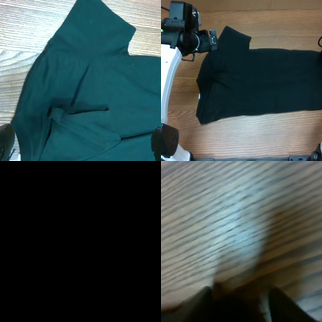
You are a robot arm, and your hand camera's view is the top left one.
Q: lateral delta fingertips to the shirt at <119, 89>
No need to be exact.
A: 0.09 m to the right
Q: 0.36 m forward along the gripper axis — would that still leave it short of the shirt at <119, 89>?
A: no
